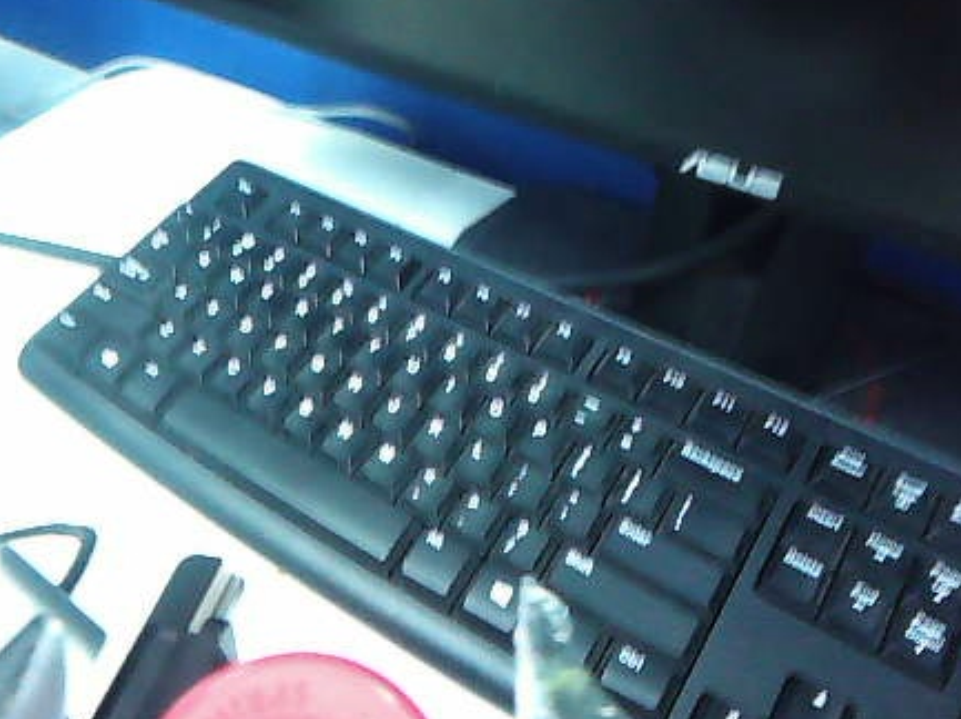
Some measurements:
L/R offset to the keyboard at <593, 478> from the tips? Round it. Say it as you would aloud.
Right by eight centimetres.

Teleop check — nudging the hand 40 centimetres forward, would it still be short of the keyboard at <593, 478>? Reply YES or NO.
NO.

